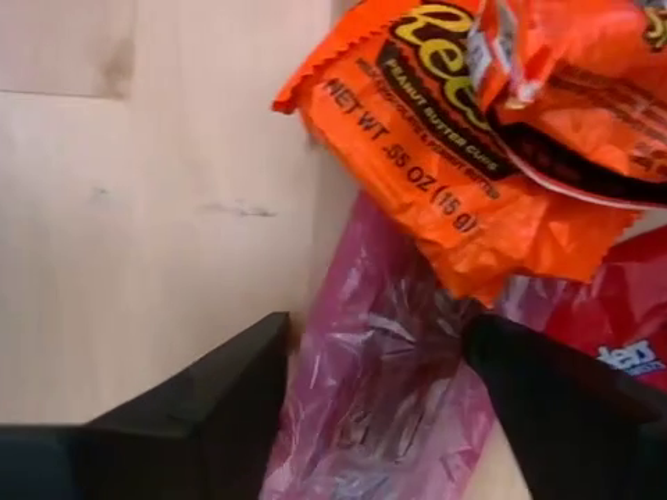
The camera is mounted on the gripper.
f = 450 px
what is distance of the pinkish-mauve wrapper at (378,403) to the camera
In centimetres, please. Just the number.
9.5
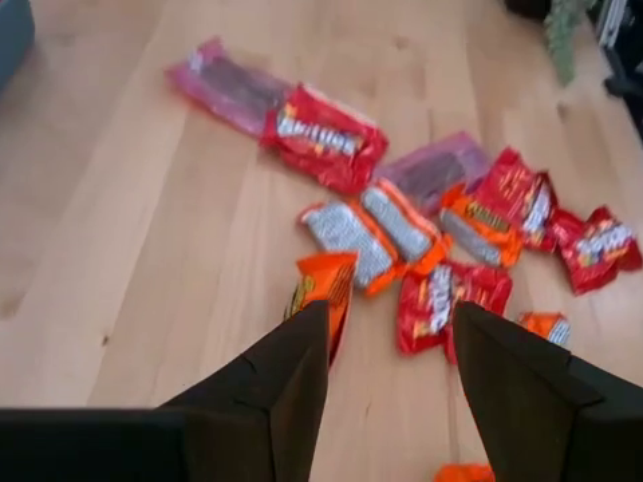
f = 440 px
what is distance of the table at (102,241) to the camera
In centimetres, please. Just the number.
26.0
